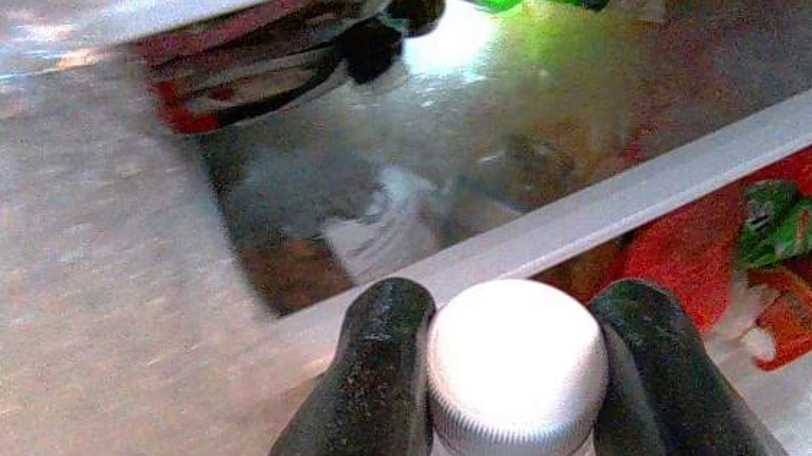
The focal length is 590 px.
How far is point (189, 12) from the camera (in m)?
0.142
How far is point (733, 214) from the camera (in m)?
0.434
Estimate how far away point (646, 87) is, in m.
0.452
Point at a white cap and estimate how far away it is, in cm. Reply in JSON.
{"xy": [517, 367], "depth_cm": 8.2}
